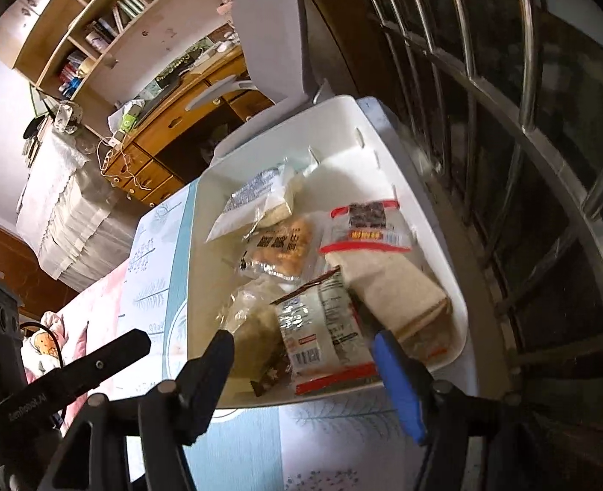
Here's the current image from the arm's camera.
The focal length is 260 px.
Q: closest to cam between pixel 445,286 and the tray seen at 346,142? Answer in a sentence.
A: Pixel 445,286 is in front.
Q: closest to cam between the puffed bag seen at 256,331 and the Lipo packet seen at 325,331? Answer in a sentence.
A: The Lipo packet is in front.
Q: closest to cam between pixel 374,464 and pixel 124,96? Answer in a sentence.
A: Pixel 374,464 is in front.
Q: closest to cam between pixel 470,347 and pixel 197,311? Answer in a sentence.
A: Pixel 470,347 is in front.
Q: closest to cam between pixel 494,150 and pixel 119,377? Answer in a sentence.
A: Pixel 494,150 is in front.
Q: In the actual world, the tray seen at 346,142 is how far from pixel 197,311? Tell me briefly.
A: Close to 29.6 cm.
